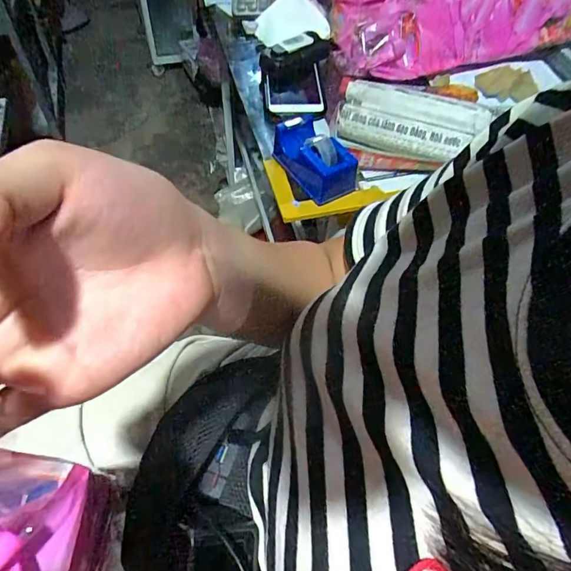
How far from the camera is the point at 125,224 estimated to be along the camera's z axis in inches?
6.09

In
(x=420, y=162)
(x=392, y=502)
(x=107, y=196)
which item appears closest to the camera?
(x=107, y=196)

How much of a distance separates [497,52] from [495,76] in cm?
7.5

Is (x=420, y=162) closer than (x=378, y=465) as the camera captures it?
No

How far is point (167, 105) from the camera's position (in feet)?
6.88

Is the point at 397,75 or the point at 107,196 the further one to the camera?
the point at 397,75

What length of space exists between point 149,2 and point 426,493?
241.5 cm

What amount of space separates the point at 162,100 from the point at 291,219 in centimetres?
185.2

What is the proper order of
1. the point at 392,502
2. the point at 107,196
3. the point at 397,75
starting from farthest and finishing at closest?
1. the point at 397,75
2. the point at 392,502
3. the point at 107,196

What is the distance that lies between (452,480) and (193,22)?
7.096ft

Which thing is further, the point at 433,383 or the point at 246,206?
the point at 246,206

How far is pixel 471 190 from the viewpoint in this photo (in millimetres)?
230

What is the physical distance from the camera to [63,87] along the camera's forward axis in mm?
2207

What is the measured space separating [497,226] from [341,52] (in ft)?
1.76

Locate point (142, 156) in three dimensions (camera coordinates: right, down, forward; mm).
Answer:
(-707, -640, 2206)

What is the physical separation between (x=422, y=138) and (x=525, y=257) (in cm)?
38.3

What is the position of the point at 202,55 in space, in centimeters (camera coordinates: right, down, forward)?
(-33.2, -92.3, 179.0)

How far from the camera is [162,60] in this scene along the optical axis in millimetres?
2243

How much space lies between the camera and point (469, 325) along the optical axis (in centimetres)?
18.9

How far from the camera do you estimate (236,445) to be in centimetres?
33.0

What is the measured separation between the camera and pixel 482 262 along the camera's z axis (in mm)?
203

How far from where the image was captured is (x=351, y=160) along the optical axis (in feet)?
1.59

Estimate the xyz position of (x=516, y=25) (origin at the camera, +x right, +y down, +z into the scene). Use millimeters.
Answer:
(341, -383, 657)
